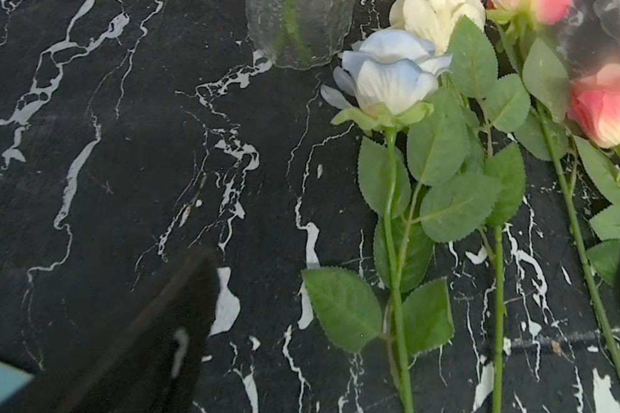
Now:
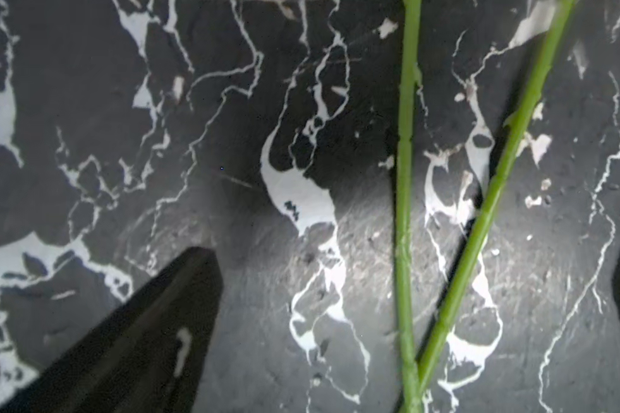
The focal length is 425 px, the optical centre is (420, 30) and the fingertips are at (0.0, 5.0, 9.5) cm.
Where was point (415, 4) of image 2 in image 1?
[409, 401]
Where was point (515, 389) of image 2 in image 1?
out of view
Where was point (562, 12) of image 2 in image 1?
[498, 374]
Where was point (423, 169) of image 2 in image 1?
out of view
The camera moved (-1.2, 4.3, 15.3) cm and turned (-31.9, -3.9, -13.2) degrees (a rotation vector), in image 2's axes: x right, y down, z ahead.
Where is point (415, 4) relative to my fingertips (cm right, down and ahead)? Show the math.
In image 1: (409, 401)
Lens distortion: small, but non-square pixels can throw off triangulation
Estimated depth: about 13.8 cm
Right of the camera = (x - centre x) * depth / focal length = (415 - 420) * 13.8 / 425 = -0.2 cm
Down from the camera = (y - centre y) * depth / focal length = (4 - 30) * 13.8 / 425 = -0.8 cm
From the fingertips = (right, down, depth) - fingertips = (-0.2, -0.8, 13.8) - (0.0, 5.0, 9.5) = (-0.2, -5.8, 4.3) cm
Would the fingertips close on that exact spot? no
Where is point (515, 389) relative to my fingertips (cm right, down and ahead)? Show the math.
In image 1: out of view, so can't triangulate
Estimated depth: about 15.2 cm
Right of the camera: about 3.4 cm
Down from the camera: about 12.1 cm
From the fingertips = (right, down, depth) - fingertips = (3.4, 12.1, 15.2) - (0.0, 5.0, 9.5) = (3.4, 7.1, 5.7) cm
Would the fingertips close on that exact spot? no
